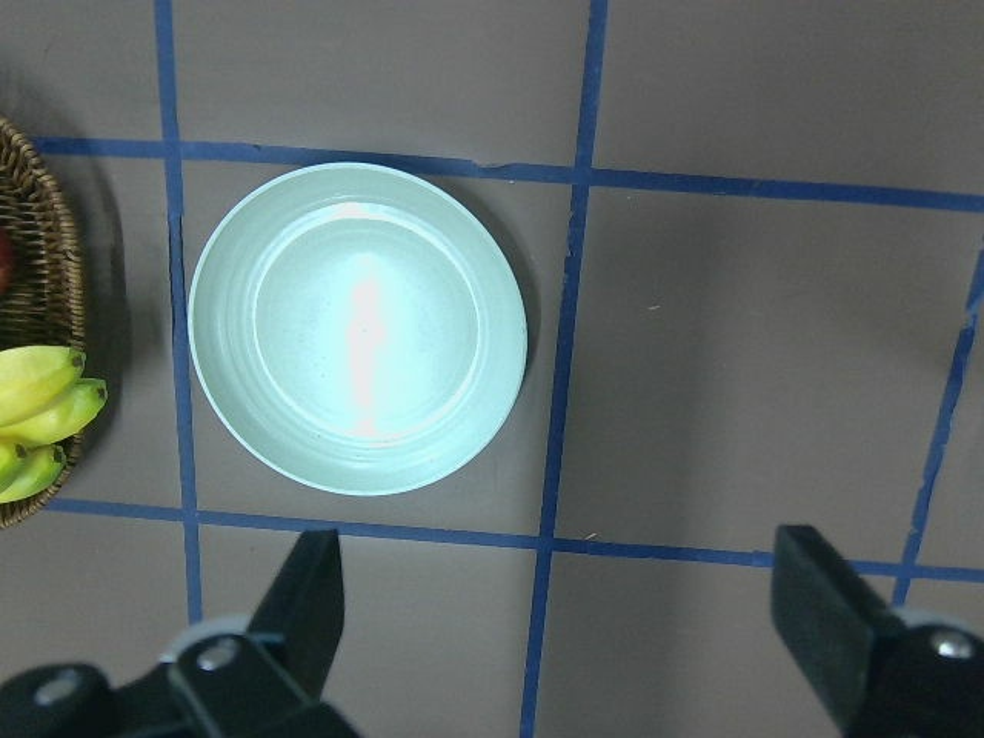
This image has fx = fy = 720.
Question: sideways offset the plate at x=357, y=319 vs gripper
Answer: Estimate: 10.5 centimeters left.

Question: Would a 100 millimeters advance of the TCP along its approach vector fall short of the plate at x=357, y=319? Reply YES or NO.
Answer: YES

